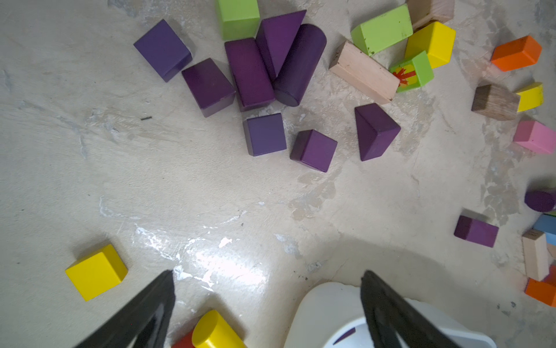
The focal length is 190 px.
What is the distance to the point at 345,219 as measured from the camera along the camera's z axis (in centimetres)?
22.8

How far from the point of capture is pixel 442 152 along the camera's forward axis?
25.3 centimetres

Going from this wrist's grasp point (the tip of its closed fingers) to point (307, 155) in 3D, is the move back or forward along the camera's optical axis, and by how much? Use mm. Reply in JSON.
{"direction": "forward", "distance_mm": 81}

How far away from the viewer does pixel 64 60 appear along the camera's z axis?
5.93 inches

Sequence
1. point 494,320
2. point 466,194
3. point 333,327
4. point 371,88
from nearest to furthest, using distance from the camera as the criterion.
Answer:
point 333,327, point 371,88, point 466,194, point 494,320

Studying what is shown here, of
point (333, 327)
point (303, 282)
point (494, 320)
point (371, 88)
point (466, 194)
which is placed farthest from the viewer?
point (494, 320)

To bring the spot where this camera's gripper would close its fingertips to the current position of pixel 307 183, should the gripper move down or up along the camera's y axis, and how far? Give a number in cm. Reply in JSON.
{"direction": "up", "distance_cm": 3.5}

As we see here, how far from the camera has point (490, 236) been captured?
0.271m

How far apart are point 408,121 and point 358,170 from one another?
0.086 metres

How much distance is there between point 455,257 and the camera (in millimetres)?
281

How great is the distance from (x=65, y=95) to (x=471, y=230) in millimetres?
464

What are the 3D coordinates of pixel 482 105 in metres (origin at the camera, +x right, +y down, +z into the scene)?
(0.271, -0.075, 0.246)

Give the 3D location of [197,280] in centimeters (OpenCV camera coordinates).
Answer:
(-7.1, 10.4, 19.4)

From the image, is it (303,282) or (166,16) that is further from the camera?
(303,282)

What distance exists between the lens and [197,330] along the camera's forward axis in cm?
18.4

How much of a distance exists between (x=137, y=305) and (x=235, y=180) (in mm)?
127

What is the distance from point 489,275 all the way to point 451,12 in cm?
36.1

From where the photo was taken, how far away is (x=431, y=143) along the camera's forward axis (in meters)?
0.247

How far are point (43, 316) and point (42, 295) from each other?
0.019 m

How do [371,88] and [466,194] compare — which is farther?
[466,194]

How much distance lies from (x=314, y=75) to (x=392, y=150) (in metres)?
0.128

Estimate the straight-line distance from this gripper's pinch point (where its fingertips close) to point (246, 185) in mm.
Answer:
108

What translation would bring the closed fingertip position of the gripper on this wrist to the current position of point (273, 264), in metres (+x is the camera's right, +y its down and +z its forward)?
(0.005, 0.047, 0.117)

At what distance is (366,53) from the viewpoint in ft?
0.647

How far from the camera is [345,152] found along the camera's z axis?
0.717 ft

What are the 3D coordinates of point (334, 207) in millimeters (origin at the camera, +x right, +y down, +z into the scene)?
(76, 41, 223)

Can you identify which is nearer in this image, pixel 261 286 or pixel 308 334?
pixel 308 334
